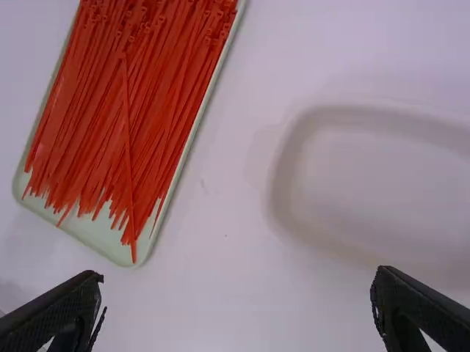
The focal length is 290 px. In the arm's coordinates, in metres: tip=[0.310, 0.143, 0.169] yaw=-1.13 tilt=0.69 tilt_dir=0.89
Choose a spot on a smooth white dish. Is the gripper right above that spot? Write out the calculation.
Smooth white dish: at (283, 184)
Spot straight below the gripper: (308, 244)
Gap right in the picture ≈ -0.020 m
Gap up in the picture ≈ 0.058 m
Picture right, in the arm's axes = (cos(yaw), sin(yaw)) = (cos(-1.13), sin(-1.13)) = (0.427, -0.904)
Picture up, in the arm's axes = (-sin(yaw), cos(yaw)) = (0.904, 0.427)
Move = gap right × picture right + gap up × picture up = -0.020 × (0.427, -0.904) + 0.058 × (0.904, 0.427) = (0.044, 0.043) m
Goal = tip + move = (0.310, 0.143) + (0.044, 0.043) = (0.354, 0.186) m
Distance to move = √(0.044² + 0.043²) = 0.062 m
Lined up (within 0.02 m)? 0.062 ≥ 0.02, so no
